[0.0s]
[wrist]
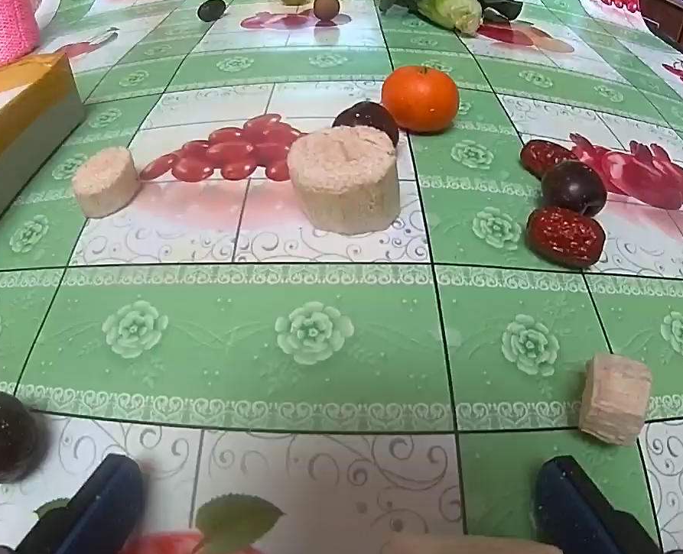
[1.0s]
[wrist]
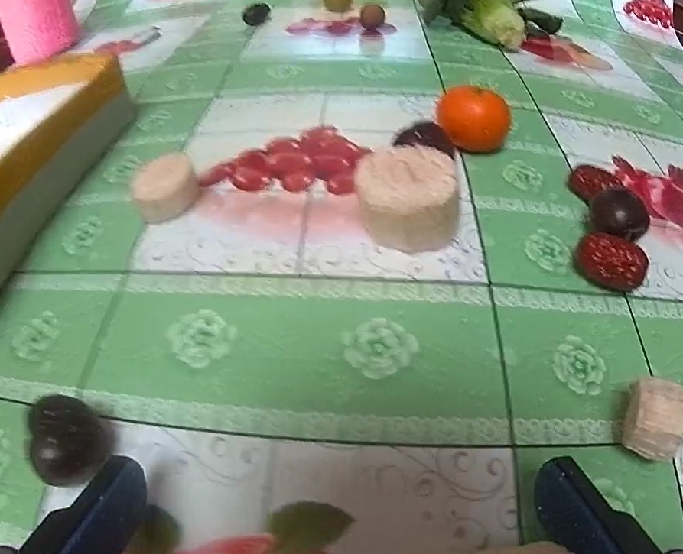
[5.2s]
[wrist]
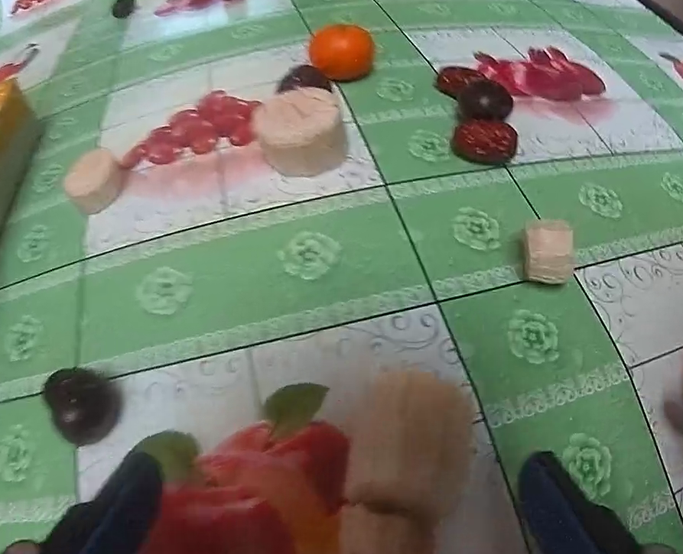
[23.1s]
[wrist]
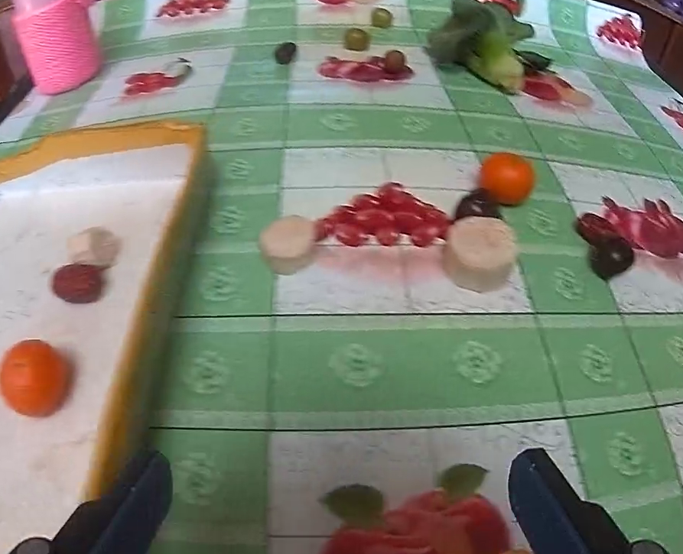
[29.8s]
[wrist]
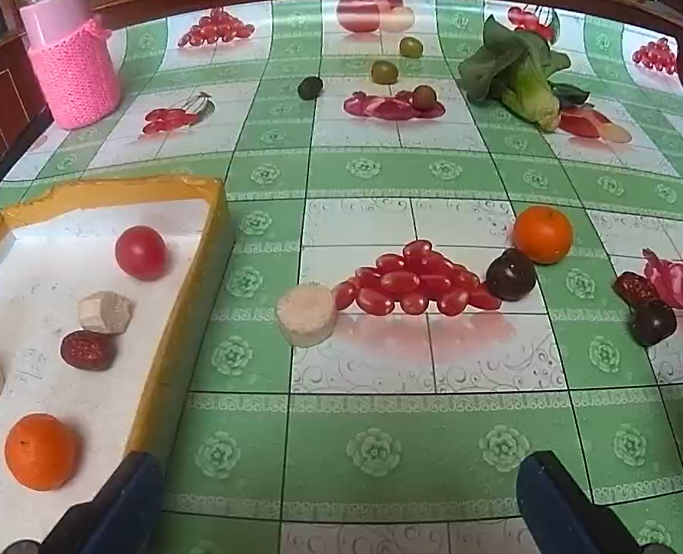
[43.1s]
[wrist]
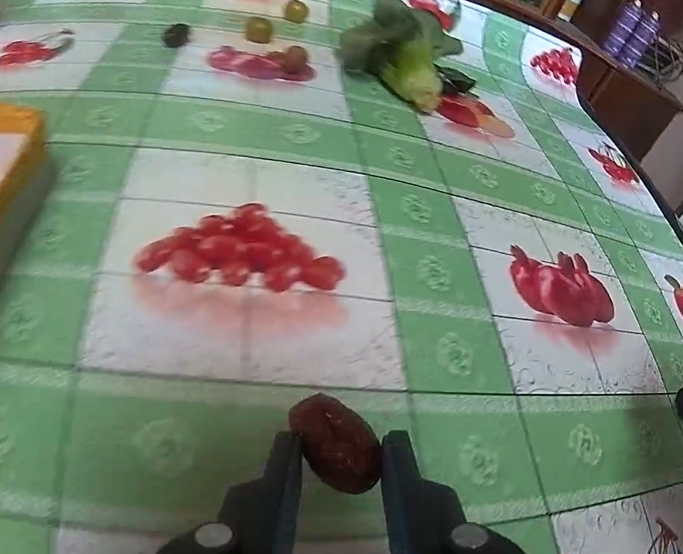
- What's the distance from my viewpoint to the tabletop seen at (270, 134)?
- Around 28 centimetres.
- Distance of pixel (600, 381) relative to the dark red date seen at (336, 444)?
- Around 19 centimetres.
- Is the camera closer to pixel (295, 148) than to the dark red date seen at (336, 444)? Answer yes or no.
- No.
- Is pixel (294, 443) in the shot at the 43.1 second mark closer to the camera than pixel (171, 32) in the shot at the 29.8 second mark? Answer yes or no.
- Yes.
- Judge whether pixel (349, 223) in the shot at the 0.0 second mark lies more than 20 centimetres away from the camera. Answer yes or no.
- No.
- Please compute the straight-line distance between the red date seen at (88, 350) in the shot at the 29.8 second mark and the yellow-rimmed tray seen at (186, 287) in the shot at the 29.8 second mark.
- Around 7 centimetres.
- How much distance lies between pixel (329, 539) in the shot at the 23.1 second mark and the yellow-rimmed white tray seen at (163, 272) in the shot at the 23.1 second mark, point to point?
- Around 13 centimetres.
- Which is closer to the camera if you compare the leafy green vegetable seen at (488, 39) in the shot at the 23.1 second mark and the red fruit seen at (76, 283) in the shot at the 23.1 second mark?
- The red fruit.
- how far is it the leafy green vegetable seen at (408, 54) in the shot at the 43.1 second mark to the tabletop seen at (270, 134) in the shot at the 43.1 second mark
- Around 15 centimetres.
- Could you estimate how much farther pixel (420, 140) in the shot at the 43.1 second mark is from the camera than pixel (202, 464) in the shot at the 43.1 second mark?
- Around 18 centimetres.
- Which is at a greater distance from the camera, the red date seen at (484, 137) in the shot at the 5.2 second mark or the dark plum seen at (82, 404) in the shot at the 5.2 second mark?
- The red date.
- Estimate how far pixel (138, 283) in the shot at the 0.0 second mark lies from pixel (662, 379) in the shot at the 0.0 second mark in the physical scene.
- Around 18 centimetres.
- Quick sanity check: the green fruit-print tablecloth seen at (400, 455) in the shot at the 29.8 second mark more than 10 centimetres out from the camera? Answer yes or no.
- Yes.
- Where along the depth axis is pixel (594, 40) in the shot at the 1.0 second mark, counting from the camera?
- Around 37 centimetres.
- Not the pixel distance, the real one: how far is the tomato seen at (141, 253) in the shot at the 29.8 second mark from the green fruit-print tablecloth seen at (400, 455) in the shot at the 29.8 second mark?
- Around 17 centimetres.
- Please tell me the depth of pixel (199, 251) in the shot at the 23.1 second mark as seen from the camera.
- Around 25 centimetres.
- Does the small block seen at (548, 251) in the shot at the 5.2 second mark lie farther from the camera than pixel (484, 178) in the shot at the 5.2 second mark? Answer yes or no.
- No.
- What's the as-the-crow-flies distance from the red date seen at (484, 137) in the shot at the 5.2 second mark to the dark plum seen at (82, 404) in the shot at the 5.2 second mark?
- Around 19 centimetres.
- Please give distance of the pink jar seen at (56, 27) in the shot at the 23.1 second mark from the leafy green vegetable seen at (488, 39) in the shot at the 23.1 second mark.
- Around 41 centimetres.
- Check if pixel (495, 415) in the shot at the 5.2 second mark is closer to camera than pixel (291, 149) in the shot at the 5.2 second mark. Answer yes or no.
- Yes.
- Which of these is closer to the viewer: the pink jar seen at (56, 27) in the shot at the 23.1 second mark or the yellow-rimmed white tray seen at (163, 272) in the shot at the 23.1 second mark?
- The yellow-rimmed white tray.
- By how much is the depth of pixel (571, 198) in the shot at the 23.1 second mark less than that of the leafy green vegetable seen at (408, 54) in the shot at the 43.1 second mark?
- 5 centimetres.
